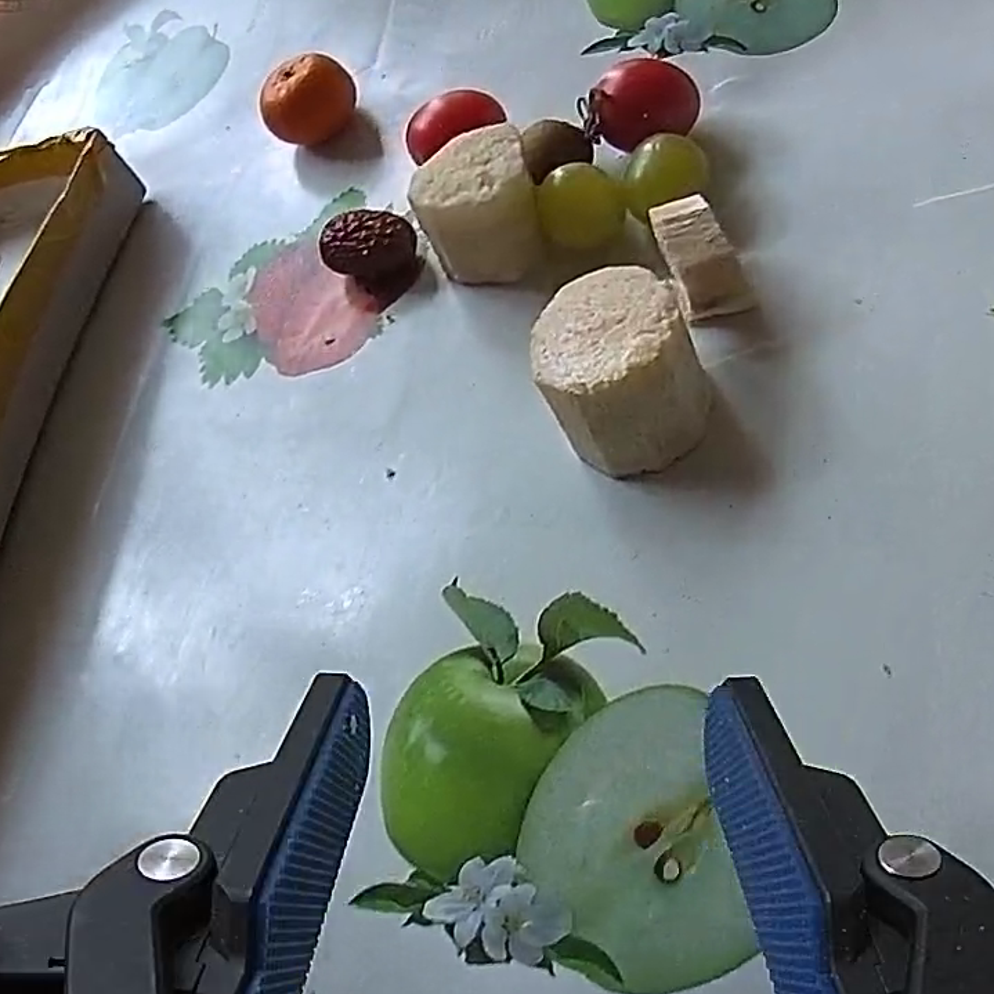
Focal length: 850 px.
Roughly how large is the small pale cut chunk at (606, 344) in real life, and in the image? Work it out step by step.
Actual span ~ 4.7 cm
Edge pixels: (574, 280), (666, 464)
Apparent span = sqrt((666 - 574)**2 + (464 - 280)**2) = 206 px
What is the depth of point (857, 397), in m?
0.185
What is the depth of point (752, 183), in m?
0.227
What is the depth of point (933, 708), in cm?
14.8
